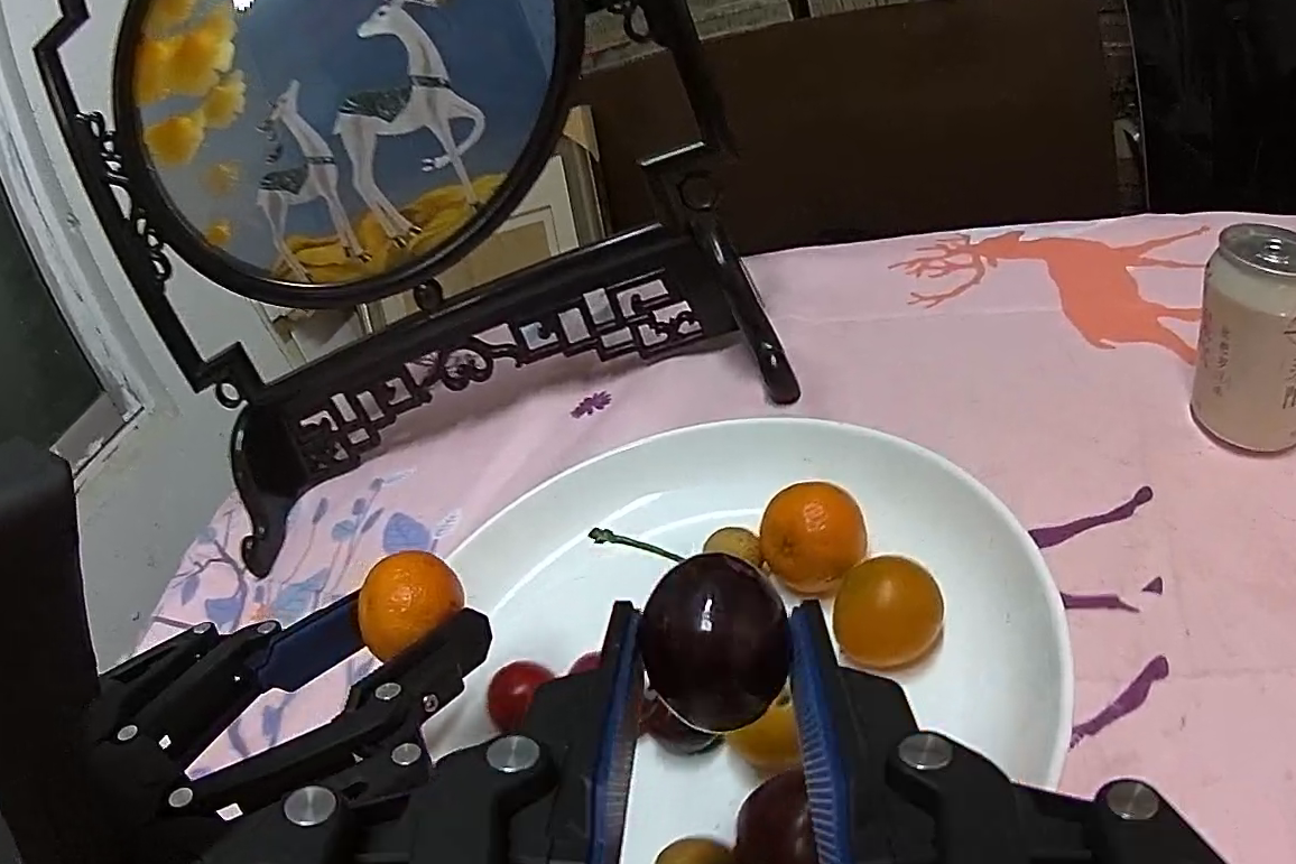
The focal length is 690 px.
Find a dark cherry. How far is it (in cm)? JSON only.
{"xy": [715, 619], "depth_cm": 11.0}
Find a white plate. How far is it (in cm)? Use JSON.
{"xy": [996, 685], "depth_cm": 19.8}
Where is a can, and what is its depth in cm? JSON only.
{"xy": [1269, 295], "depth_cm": 20.6}
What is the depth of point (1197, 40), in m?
0.625
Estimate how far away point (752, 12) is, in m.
0.928
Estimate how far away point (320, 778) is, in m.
0.123
